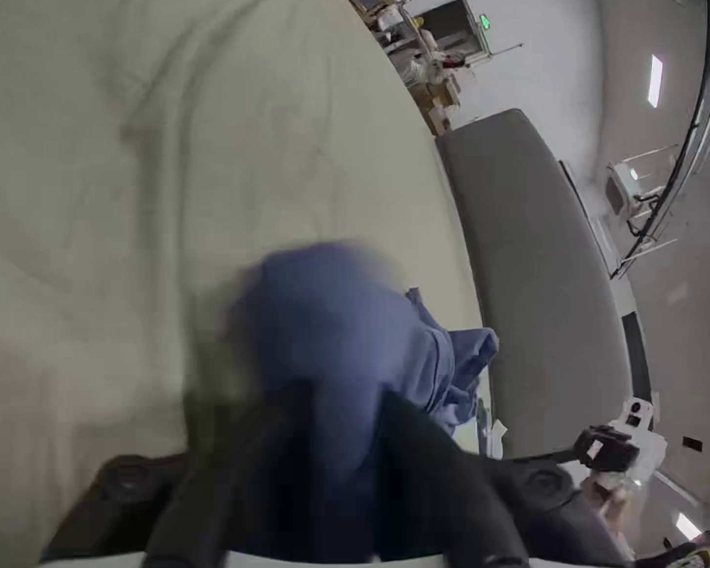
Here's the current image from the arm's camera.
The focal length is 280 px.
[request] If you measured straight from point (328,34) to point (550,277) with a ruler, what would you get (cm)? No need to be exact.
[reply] Around 96 centimetres.
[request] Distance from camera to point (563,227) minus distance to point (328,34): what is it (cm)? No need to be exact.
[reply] Close to 49 centimetres.
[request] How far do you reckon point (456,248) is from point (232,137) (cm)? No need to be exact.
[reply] Roughly 77 centimetres in a straight line.
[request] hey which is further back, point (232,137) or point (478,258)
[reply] Point (478,258) is further.
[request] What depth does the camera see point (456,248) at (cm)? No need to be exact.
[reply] The depth is 80 centimetres.
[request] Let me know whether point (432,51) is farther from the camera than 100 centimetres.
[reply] yes
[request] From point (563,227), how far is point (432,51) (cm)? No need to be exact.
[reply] They're about 263 centimetres apart.
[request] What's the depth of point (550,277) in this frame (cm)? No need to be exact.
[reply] Maybe 82 centimetres.
